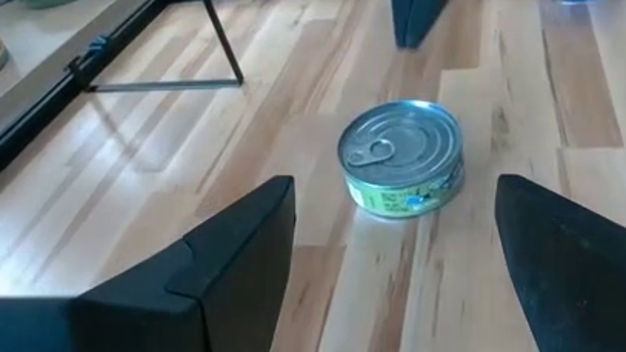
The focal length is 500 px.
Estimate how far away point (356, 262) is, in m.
0.31
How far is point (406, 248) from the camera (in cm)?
31.1
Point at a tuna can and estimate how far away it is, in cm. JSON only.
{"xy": [400, 148], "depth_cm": 31.7}
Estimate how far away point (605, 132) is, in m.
0.35
